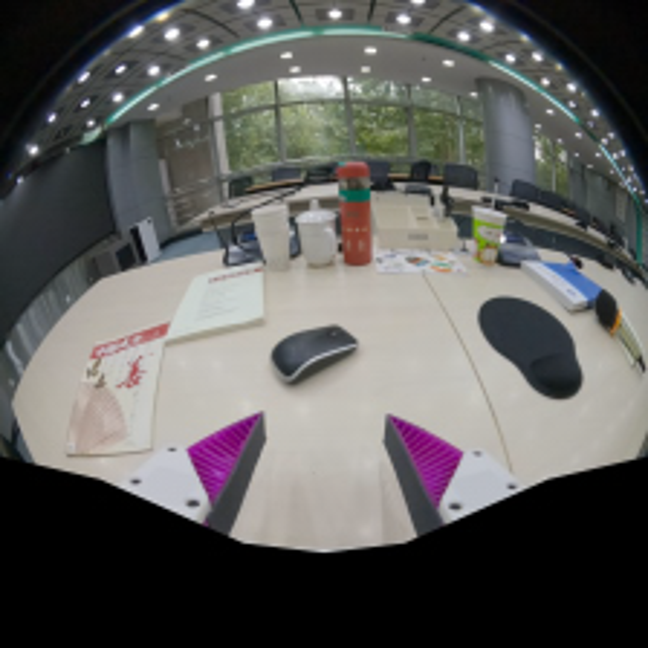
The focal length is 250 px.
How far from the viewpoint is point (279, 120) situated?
377.7 centimetres

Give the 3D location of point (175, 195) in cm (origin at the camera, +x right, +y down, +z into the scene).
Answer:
(-326.7, -279.8, 428.2)

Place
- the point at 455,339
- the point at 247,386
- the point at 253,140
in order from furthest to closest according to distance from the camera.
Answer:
the point at 253,140 > the point at 455,339 > the point at 247,386

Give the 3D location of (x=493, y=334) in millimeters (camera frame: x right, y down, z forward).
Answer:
(249, 16, 314)

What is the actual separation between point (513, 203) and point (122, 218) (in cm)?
517.9

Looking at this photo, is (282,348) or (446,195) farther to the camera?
(446,195)

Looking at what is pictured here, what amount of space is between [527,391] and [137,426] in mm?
489

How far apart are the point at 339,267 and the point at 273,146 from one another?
16.824 feet

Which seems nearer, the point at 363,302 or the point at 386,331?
the point at 386,331

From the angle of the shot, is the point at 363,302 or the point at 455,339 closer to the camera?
the point at 455,339

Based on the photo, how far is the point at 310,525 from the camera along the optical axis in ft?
0.51

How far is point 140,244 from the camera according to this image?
326.2 centimetres

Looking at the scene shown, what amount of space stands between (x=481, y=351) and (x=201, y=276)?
607mm

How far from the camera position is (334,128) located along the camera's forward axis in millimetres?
3985

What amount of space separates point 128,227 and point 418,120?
601.9cm

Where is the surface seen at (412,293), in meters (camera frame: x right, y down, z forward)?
(0.155, -0.052, 0.429)

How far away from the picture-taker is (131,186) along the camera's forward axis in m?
2.93

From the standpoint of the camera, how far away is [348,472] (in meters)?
0.20

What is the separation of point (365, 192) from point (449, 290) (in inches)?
9.92

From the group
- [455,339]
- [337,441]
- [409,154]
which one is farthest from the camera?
[409,154]

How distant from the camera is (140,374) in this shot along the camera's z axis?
308 millimetres

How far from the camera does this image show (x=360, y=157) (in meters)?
4.37

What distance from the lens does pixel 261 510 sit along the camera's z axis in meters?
0.17
